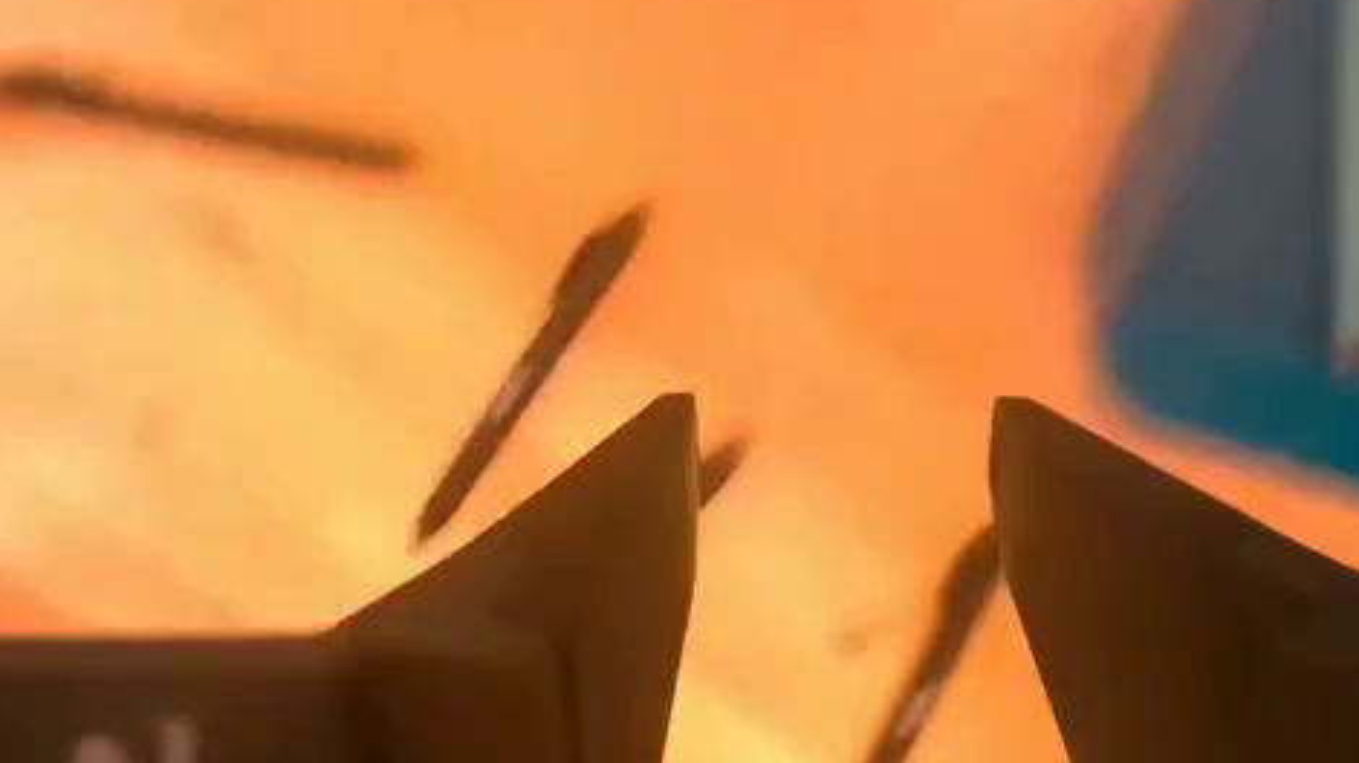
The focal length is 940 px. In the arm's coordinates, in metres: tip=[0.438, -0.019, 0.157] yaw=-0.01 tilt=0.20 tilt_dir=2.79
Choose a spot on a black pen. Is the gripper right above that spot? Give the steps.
Black pen: pixel (605, 249)
Spot straight below the gripper: (916, 185)
Gap right in the image ≈ -0.092 m
Gap up in the image ≈ -0.022 m
Image right, in the arm's axes = (cos(yaw), sin(yaw)) = (cos(-0.01), sin(-0.01)) = (1.000, -0.010)
Image up, in the arm's axes = (-sin(yaw), cos(yaw)) = (0.010, 1.000)
Move = gap right * image right + gap up * image up = -0.092 * (1.000, -0.010) + (-0.022) * (0.010, 1.000) = (-0.092, -0.021) m
Target = tip + move = (0.438, -0.019) + (-0.092, -0.021) = (0.346, -0.040) m
Distance to move = sqrt((-0.092)^2 + (-0.021)^2) = 0.094 m
Lined up (within 0.02 m)? 0.094 >= 0.02, so no
